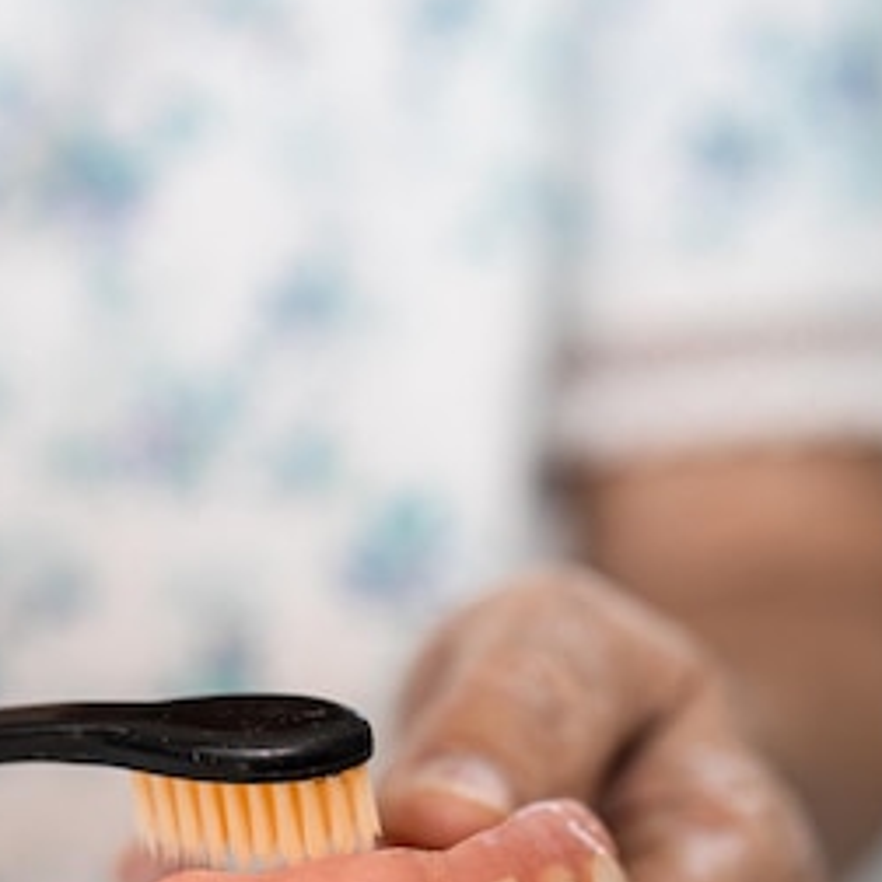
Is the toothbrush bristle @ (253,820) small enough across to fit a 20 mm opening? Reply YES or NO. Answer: YES.
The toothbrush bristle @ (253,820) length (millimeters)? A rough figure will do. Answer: 26
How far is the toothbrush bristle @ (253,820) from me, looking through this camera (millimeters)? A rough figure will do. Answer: 379
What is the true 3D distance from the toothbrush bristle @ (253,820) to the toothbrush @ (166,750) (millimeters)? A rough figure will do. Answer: 17
